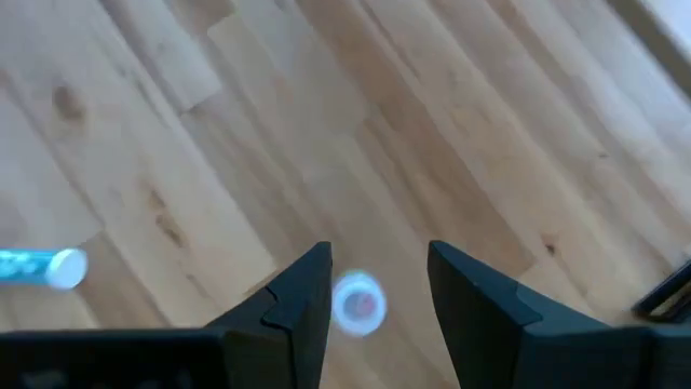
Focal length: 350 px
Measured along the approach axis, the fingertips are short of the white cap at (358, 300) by 7.6 cm.
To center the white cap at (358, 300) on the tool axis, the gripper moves 0.7 cm to the left and 7.6 cm down.
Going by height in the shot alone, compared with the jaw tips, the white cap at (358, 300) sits lower.
